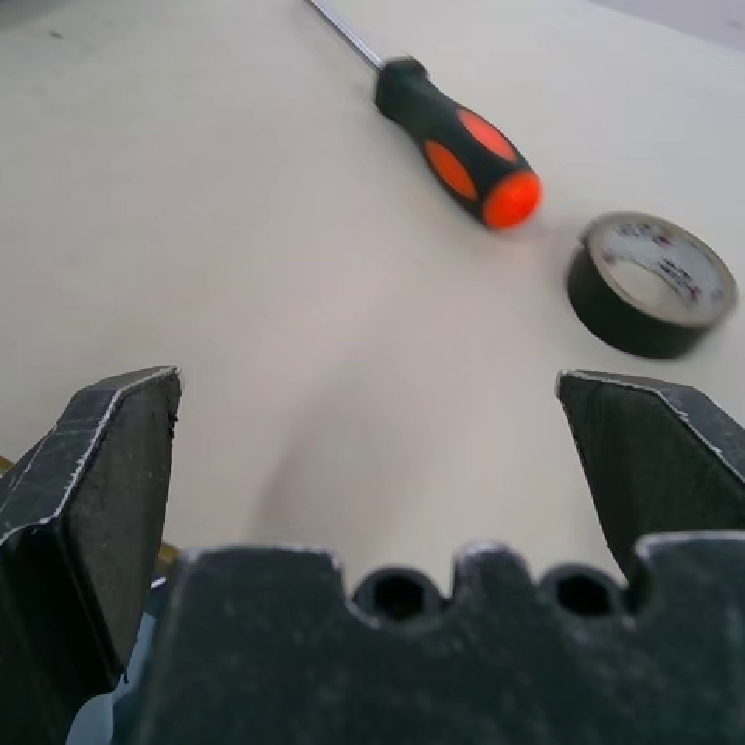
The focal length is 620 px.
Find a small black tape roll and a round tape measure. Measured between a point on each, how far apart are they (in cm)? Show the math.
Small black tape roll: pixel (620, 322), depth ≈ 19.5 cm
Round tape measure: pixel (646, 286), depth ≈ 20.8 cm
Offset in the image plane ≈ 2.0 cm
Depth offset = 20.8 − 19.5 = 1.3 cm
Distance = √(offset in the image plane² + depth offset²) = √(2.0² + 1.3²) = 2.4 cm
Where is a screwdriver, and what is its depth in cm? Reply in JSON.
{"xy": [474, 162], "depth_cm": 22.2}
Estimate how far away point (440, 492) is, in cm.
14.9
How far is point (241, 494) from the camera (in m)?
0.141
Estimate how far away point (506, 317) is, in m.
0.196
